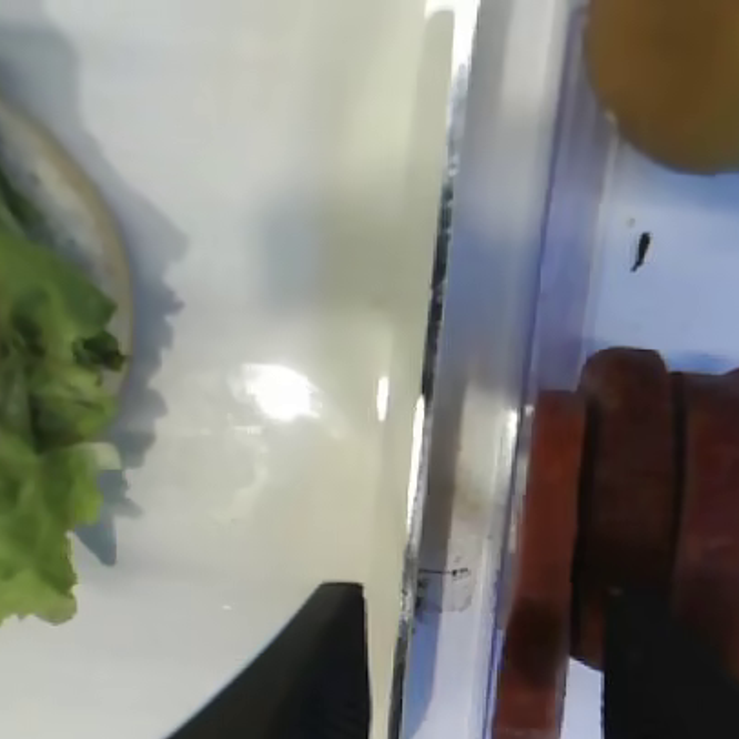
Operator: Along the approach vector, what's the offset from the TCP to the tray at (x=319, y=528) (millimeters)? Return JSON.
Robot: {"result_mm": 80}
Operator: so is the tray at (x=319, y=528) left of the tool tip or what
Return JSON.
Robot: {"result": true}
